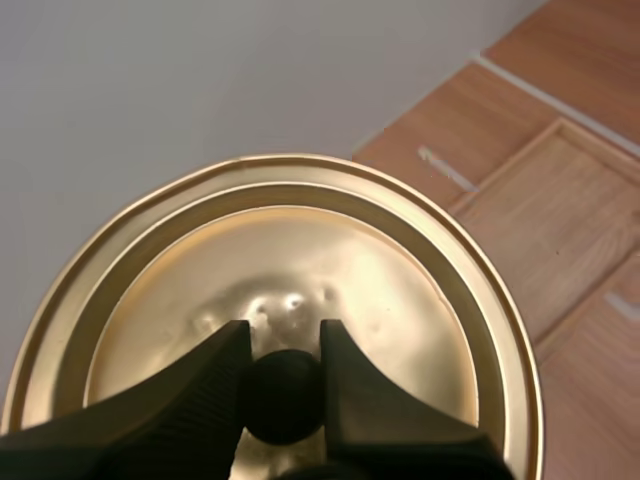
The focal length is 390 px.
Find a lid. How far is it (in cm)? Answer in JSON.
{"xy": [281, 242], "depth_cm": 14.7}
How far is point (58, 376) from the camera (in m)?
0.123
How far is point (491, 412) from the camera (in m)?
0.130
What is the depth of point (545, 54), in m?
0.516
